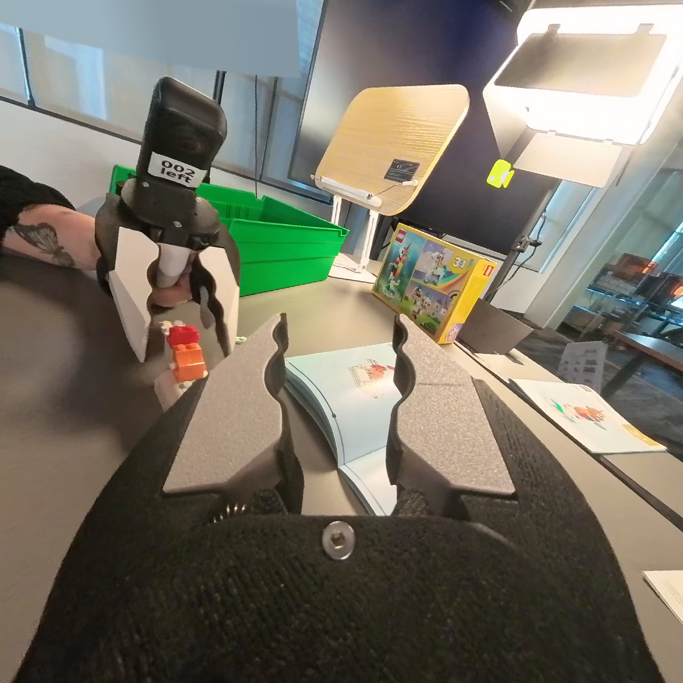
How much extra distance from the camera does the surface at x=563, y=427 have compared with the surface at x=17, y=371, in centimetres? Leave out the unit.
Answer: 15.9
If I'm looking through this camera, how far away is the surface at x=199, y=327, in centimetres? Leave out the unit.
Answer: 29.5
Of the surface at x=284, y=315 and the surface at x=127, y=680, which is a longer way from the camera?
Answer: surface at x=284, y=315
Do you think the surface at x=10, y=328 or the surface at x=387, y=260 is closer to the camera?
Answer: surface at x=10, y=328
